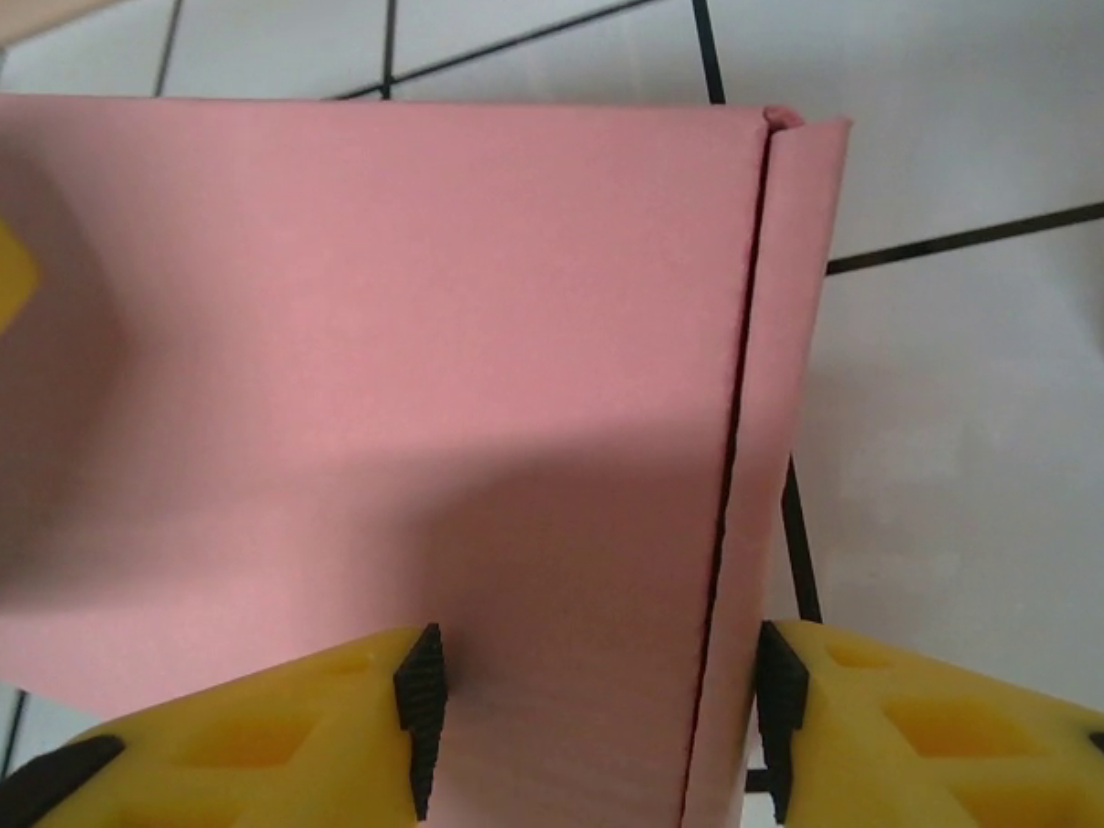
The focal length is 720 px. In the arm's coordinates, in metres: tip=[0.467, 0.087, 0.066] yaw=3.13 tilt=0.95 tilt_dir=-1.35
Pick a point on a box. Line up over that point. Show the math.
Box: at (403, 371)
Where the gripper would land: (598, 663)
Error right in the picture ≈ -0.020 m
Error up in the picture ≈ 0.036 m
Picture right, in the arm's axes = (cos(yaw), sin(yaw)) = (cos(3.13), sin(3.13)) = (-1.000, 0.012)
Picture up, in the arm's axes = (-sin(yaw), cos(yaw)) = (-0.012, -1.000)
Move = error right × picture right + error up × picture up = -0.020 × (-1.000, 0.012) + 0.036 × (-0.012, -1.000) = (0.020, -0.036) m
New position = tip + move = (0.467, 0.087) + (0.020, -0.036) = (0.487, 0.051) m
Distance to move = √(0.020² + (-0.036)²) = 0.041 m
Lined up already (within 0.02 m)? 0.041 ≥ 0.02, so no
